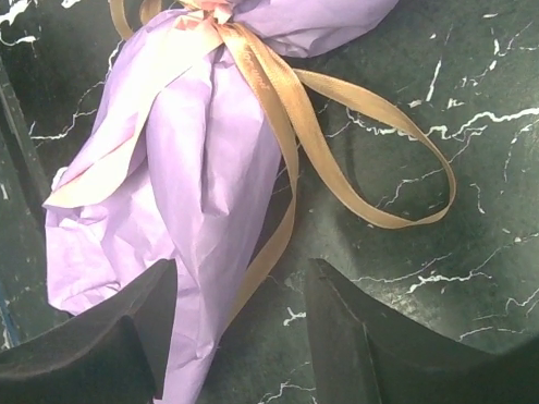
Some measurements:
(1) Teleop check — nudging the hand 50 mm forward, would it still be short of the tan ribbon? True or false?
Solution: True.
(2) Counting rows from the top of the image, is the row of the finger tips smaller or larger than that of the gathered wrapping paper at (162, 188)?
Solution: Larger.
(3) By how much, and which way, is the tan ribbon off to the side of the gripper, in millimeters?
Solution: 14 to the right
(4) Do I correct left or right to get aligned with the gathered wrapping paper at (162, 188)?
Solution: left
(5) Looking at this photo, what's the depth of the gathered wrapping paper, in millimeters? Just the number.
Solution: 188
